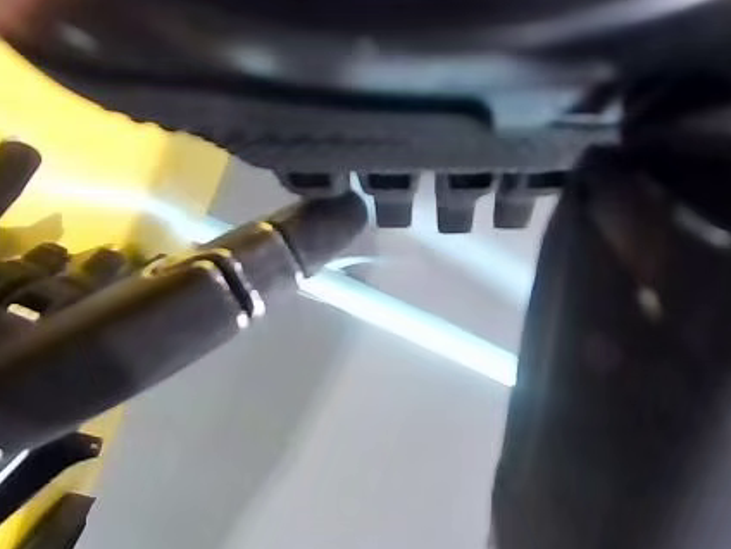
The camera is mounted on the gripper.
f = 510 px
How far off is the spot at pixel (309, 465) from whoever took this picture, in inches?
About 30.5 in.

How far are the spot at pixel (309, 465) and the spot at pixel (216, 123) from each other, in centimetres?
About 77.2 cm.

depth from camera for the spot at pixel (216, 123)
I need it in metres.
About 0.067 m.

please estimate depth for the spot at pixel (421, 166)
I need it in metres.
About 0.074 m.

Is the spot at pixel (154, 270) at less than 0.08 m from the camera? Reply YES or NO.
NO.

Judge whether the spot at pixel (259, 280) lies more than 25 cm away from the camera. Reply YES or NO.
NO.

